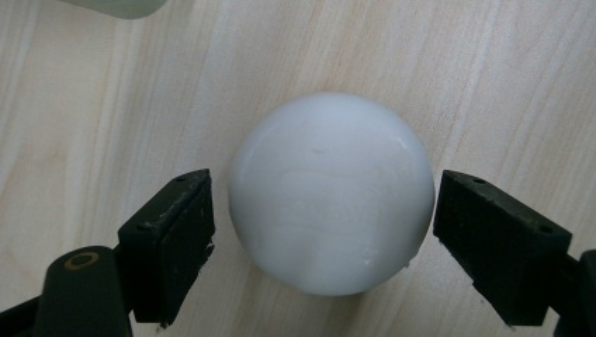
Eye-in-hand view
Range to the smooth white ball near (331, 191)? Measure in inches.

about 3.5 inches

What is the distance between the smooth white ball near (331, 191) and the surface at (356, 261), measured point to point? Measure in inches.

about 0.9 inches

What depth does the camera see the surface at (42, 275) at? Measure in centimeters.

about 13.8 centimeters

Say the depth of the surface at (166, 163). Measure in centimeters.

about 12.9 centimeters

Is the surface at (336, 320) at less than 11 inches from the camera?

yes

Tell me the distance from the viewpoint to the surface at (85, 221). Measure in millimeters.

about 134 millimeters

